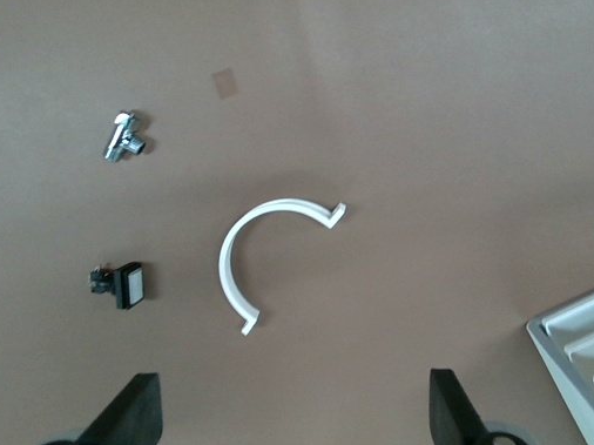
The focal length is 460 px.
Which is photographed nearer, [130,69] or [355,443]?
[130,69]

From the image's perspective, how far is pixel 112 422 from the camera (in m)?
0.12

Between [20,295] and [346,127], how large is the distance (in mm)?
467

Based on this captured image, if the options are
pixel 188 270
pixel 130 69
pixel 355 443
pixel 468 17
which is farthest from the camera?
pixel 355 443

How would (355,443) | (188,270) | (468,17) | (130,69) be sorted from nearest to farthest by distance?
(468,17) → (130,69) → (188,270) → (355,443)

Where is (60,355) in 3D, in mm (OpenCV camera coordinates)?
(-311, 174, 623)

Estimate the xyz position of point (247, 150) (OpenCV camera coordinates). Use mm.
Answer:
(-57, -83, 530)

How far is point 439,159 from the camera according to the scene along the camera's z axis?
510 mm

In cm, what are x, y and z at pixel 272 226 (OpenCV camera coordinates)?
(-2.8, 0.4, 55.0)

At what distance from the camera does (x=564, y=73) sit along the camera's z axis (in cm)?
47.3

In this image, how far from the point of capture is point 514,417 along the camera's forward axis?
58.4cm

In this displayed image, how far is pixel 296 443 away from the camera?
624mm

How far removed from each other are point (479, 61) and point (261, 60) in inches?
9.47

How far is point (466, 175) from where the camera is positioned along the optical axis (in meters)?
0.51

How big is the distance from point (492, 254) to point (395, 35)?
10.93 inches

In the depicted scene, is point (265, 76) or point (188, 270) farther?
point (188, 270)

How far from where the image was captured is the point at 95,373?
62.5 cm

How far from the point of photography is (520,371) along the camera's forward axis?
566 millimetres

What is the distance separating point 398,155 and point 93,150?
1.174 feet

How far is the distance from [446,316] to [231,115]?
13.97 inches

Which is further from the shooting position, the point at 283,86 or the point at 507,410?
the point at 507,410

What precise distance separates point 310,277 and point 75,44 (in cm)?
38.0

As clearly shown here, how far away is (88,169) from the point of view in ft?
1.82
